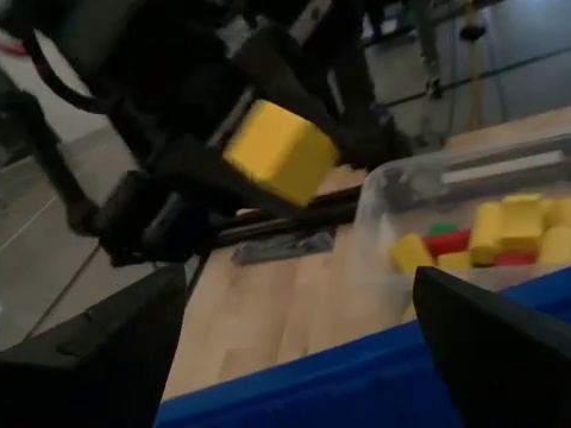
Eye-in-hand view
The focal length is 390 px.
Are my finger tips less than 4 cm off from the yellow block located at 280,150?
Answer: no
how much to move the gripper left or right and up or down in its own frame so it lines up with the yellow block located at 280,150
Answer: left: 0.4 cm, up: 2.6 cm
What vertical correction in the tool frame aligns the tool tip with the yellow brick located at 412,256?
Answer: down: 14.0 cm
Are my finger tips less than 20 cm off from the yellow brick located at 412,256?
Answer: no
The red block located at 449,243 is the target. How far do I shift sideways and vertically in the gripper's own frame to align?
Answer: right: 19.5 cm, down: 12.3 cm
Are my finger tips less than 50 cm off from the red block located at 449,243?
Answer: yes
